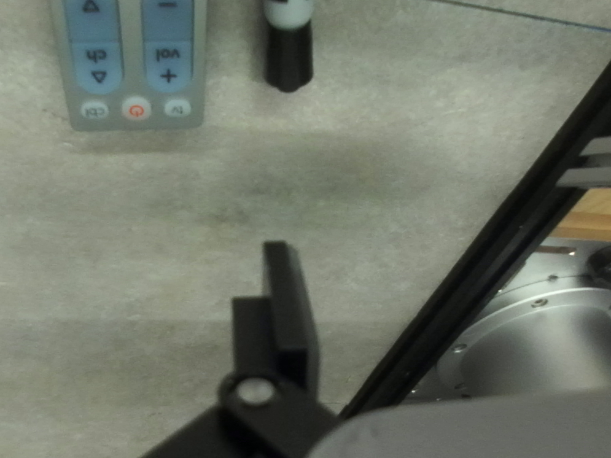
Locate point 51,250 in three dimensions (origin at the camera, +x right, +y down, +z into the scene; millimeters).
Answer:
(-119, 10, 300)

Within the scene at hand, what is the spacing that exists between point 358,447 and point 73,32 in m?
0.166

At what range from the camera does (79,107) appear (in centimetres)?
22.1

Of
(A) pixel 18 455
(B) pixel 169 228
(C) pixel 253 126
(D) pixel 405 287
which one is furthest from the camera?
(A) pixel 18 455

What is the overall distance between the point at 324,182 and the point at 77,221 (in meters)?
0.112

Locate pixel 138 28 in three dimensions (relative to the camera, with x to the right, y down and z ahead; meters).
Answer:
(-0.051, -0.061, 0.201)

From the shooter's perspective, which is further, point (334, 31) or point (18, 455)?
point (18, 455)

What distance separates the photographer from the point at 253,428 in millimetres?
97

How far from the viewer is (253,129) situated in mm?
269

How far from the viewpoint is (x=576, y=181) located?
11.69 inches

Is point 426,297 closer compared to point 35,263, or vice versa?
point 35,263

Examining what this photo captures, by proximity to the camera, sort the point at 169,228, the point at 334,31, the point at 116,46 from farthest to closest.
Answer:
1. the point at 169,228
2. the point at 334,31
3. the point at 116,46

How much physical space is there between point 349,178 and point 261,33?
0.284ft

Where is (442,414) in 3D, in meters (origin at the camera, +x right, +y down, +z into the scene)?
(0.016, 0.022, 0.081)

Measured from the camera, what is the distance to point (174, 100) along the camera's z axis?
22.6cm

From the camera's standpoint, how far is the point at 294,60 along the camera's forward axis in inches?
9.01

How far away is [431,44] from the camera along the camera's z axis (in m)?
0.255

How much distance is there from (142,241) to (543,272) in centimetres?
23.4

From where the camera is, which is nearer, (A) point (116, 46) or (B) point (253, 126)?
(A) point (116, 46)

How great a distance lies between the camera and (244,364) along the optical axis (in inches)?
4.56

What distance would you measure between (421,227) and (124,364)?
0.190 meters

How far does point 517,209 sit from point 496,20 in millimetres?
106

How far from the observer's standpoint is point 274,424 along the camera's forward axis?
0.322ft
